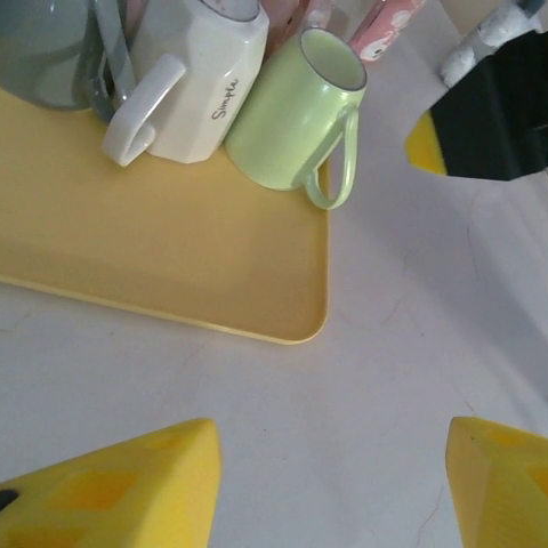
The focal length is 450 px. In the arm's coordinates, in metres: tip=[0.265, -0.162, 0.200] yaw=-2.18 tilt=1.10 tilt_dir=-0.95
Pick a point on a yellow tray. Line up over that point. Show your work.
Yellow tray: at (190, 244)
Spot straight below the gripper: (137, 503)
Error right in the image ~ 0.001 m
Error up in the image ~ 0.156 m
Image right, in the arm's axes = (cos(yaw), sin(yaw)) = (cos(-2.18), sin(-2.18)) = (-0.572, -0.820)
Image up, in the arm's axes = (-sin(yaw), cos(yaw)) = (0.820, -0.572)
Move = error right * image right + error up * image up = 0.001 * (-0.572, -0.820) + 0.156 * (0.820, -0.572) = (0.127, -0.090) m
Target = tip + move = (0.265, -0.162) + (0.127, -0.090) = (0.392, -0.252) m
Distance to move = sqrt(0.127**2 + (-0.090)**2) = 0.156 m
Lined up already (within 0.02 m)? 0.156 >= 0.02, so no
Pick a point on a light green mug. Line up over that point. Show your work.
Light green mug: at (300, 107)
Spot straight below the gripper: (137, 503)
Error right in the image ~ 0.039 m
Error up in the image ~ 0.236 m
Image right, in the arm's axes = (cos(yaw), sin(yaw)) = (cos(-2.18), sin(-2.18)) = (-0.572, -0.820)
Image up, in the arm's axes = (-sin(yaw), cos(yaw)) = (0.820, -0.572)
Move = error right * image right + error up * image up = 0.039 * (-0.572, -0.820) + 0.236 * (0.820, -0.572) = (0.171, -0.167) m
Target = tip + move = (0.265, -0.162) + (0.171, -0.167) = (0.436, -0.329) m
Distance to move = sqrt(0.171**2 + (-0.167)**2) = 0.239 m
Lined up already (within 0.02 m)? 0.239 >= 0.02, so no
